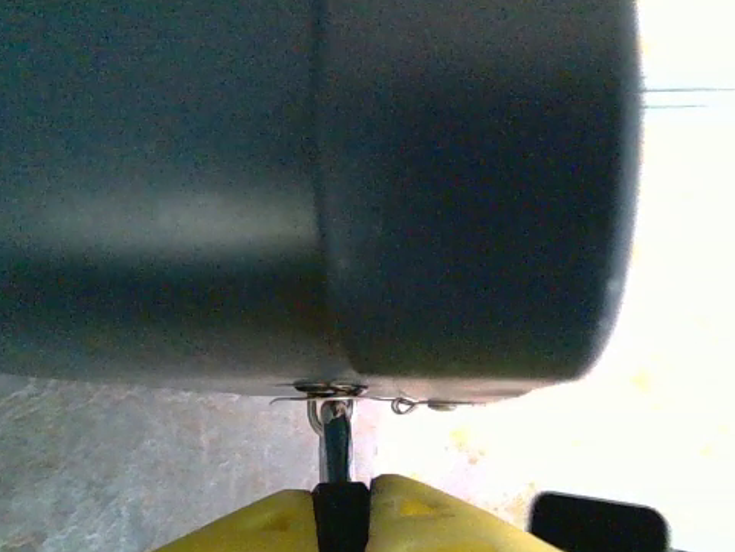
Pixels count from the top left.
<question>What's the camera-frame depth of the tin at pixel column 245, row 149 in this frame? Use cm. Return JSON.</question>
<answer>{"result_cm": 4.9}</answer>
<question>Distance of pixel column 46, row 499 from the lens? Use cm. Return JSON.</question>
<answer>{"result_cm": 10.6}</answer>
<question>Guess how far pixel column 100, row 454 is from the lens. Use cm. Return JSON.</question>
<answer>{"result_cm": 12.2}</answer>
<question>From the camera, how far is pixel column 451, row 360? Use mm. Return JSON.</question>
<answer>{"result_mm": 60}</answer>
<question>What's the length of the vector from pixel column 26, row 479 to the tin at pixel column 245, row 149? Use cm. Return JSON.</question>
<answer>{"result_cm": 8.5}</answer>
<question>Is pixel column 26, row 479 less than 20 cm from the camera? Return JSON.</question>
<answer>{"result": true}</answer>
